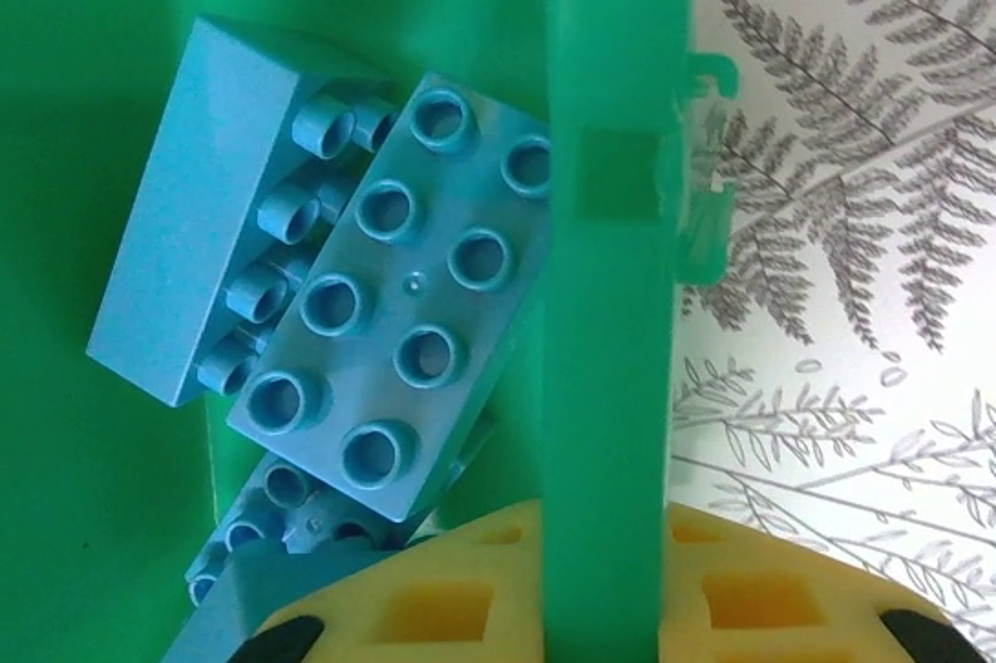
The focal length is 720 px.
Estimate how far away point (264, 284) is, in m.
0.120
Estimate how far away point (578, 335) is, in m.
0.055
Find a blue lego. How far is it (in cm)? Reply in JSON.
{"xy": [275, 119], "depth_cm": 11.1}
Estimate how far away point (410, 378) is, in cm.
11.1
